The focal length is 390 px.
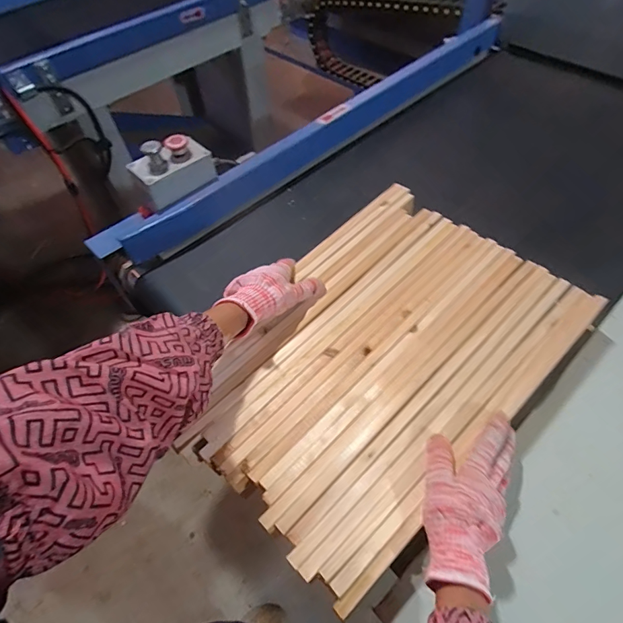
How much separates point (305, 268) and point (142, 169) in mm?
316

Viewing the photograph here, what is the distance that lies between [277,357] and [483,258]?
1.092 feet

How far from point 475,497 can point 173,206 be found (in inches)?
23.38

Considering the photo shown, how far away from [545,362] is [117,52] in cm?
120.7

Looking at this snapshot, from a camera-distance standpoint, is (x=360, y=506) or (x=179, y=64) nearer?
(x=360, y=506)

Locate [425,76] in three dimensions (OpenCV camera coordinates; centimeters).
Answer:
(26.5, -54.0, 94.2)

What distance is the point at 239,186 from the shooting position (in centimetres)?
71.7

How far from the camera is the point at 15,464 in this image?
9.03 inches

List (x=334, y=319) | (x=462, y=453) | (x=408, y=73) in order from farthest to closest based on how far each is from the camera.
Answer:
(x=408, y=73) → (x=334, y=319) → (x=462, y=453)

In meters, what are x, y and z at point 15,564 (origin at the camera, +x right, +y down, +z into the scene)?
(-0.178, 0.152, 0.229)

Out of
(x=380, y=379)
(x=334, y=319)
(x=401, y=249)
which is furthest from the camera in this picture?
(x=401, y=249)

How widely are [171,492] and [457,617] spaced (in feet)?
3.582

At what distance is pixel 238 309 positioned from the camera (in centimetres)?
45.2

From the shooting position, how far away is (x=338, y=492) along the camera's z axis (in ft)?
1.312

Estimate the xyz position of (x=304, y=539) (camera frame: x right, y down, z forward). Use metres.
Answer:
(-0.007, 0.225, 0.374)

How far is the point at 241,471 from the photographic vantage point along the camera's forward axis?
16.32 inches

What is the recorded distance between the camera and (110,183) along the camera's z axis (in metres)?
1.247

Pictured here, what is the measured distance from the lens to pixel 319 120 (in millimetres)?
801

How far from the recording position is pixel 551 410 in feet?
1.569

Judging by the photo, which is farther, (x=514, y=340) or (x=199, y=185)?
(x=199, y=185)

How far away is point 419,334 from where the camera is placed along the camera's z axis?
0.507 meters

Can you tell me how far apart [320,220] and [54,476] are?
582 mm

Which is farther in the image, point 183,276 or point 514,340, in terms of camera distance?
point 183,276
